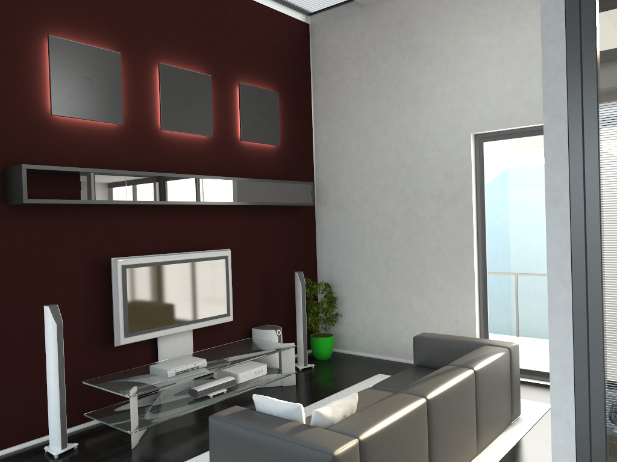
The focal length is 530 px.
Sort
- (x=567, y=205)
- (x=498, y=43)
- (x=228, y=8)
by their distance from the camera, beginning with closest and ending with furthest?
(x=567, y=205)
(x=498, y=43)
(x=228, y=8)

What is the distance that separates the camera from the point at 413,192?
21.1ft

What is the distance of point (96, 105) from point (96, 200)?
36.4 inches

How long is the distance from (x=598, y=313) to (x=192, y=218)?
498 cm

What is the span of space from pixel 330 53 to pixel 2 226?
4616 millimetres

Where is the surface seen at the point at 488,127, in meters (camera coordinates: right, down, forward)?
(1.97, -1.13, 5.85)

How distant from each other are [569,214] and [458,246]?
5077 millimetres

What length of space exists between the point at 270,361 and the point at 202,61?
11.4ft

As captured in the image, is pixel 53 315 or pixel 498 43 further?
pixel 498 43

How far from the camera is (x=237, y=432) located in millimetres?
2929

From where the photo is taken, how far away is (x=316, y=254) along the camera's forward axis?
24.3ft

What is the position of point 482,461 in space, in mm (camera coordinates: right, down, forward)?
(1248, 1653, 3823)

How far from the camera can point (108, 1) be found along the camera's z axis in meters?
5.02

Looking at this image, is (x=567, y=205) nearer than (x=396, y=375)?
Yes

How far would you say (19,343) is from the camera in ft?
14.3

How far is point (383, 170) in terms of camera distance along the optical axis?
264 inches

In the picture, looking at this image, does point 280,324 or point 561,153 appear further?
point 280,324

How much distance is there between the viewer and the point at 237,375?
544 centimetres

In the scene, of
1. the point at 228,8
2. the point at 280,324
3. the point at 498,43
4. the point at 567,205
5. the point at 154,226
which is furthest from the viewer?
the point at 280,324

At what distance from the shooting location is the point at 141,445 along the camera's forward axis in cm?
432

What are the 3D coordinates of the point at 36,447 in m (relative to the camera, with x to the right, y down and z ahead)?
(-2.21, 1.77, 4.34)

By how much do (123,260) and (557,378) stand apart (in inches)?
170

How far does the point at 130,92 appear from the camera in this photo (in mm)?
5185
